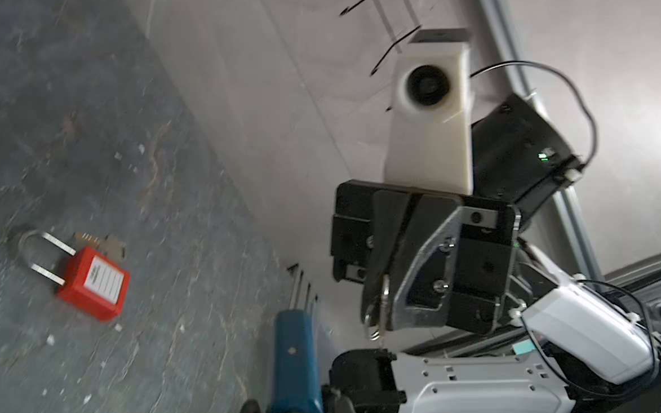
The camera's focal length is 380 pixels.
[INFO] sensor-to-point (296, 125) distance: 66.7 cm
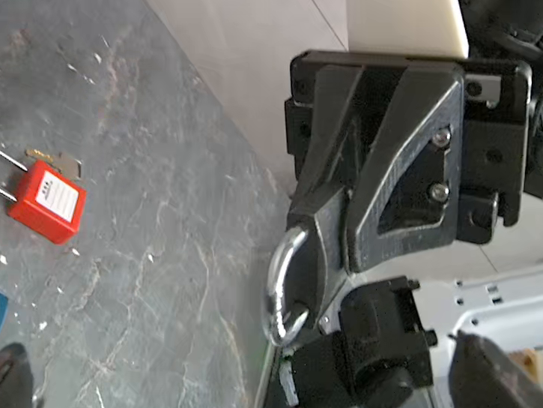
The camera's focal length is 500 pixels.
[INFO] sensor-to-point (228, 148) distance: 66.6 cm
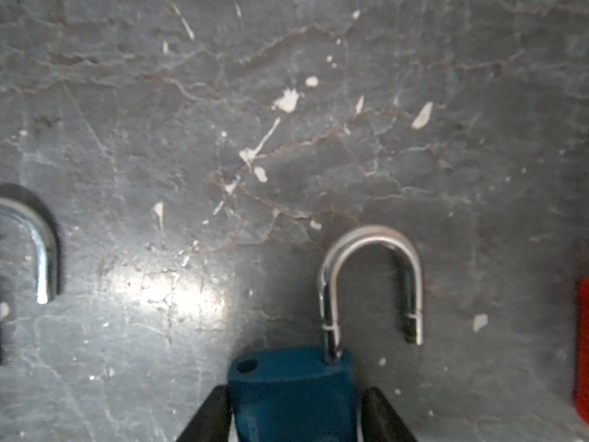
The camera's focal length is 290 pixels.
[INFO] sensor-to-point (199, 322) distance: 9.4 cm
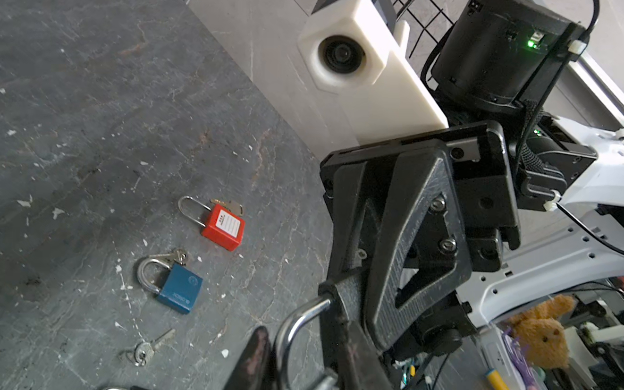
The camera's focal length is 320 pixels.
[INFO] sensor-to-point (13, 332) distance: 23.2 cm
